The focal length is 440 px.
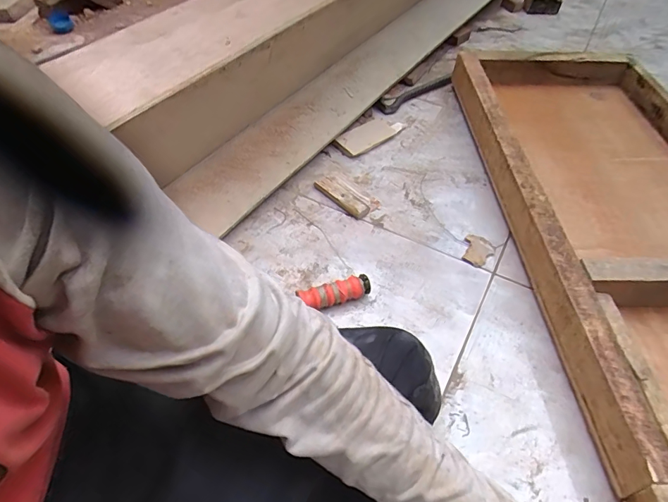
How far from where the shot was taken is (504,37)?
3.750 feet

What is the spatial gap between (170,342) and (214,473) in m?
0.153

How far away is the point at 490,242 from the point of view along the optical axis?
27.16 inches

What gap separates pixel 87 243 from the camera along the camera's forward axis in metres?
0.198

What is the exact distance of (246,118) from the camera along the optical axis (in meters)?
0.735

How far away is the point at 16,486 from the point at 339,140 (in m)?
0.700

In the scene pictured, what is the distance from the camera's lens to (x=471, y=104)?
2.846ft

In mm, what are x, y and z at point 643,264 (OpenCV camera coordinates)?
(402, 18, 566)

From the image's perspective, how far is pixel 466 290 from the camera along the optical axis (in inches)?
25.02

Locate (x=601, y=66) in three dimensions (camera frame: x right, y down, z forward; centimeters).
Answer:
(55.9, -38.6, 91.2)

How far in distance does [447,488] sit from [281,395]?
141 mm

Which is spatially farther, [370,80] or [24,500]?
[370,80]

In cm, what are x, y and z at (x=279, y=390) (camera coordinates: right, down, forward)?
(-3.7, 9.4, 29.5)

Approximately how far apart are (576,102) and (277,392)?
0.871 meters

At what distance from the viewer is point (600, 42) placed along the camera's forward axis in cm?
124.4

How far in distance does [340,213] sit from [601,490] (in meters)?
0.499

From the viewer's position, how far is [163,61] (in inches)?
31.21

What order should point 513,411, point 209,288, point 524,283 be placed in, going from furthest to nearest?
1. point 524,283
2. point 513,411
3. point 209,288

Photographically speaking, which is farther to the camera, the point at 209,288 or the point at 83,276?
the point at 209,288

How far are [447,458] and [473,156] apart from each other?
63.7cm

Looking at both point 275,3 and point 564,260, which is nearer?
point 564,260

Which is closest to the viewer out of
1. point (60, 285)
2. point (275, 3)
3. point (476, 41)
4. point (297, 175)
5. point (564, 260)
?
point (60, 285)

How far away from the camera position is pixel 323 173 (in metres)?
0.796
